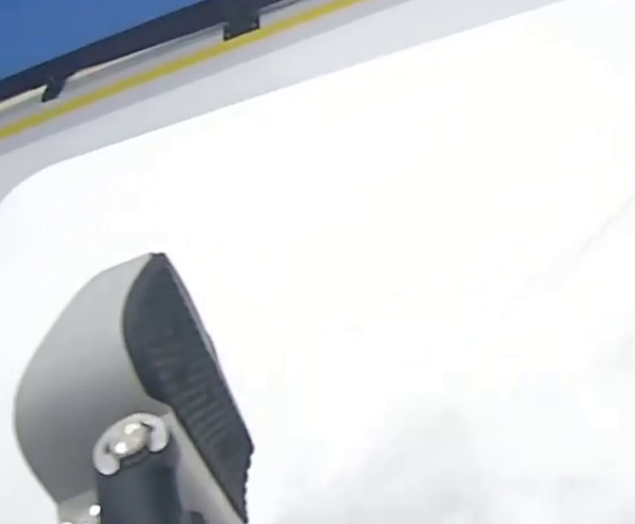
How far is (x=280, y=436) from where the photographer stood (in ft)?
0.675

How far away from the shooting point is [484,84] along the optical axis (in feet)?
0.975

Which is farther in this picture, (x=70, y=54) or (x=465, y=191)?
(x=70, y=54)

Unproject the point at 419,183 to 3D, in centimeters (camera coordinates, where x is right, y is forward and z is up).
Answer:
(4.6, 26.4, 3.6)

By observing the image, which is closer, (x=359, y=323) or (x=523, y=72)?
(x=359, y=323)

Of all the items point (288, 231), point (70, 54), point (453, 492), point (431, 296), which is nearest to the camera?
point (453, 492)

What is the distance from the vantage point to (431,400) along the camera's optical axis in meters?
0.189

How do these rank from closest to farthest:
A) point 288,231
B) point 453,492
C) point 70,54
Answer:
1. point 453,492
2. point 288,231
3. point 70,54

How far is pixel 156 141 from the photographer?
38.9 cm

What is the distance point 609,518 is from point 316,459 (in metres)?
0.093

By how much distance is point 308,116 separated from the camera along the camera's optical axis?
0.341m

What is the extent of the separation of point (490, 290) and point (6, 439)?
204 millimetres

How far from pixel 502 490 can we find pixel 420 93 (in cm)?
22.2

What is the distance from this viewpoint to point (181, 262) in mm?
295

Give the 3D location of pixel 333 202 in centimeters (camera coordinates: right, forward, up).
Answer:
(0.8, 28.0, 2.8)

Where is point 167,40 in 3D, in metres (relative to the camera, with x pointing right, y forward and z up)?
(-0.522, 2.240, 0.787)

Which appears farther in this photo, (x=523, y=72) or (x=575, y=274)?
(x=523, y=72)

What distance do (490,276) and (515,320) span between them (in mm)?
24

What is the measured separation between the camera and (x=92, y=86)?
229.1 centimetres

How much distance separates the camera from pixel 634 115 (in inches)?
9.36

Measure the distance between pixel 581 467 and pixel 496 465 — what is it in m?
0.025

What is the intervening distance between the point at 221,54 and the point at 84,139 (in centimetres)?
52.1

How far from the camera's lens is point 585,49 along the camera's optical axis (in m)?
0.286
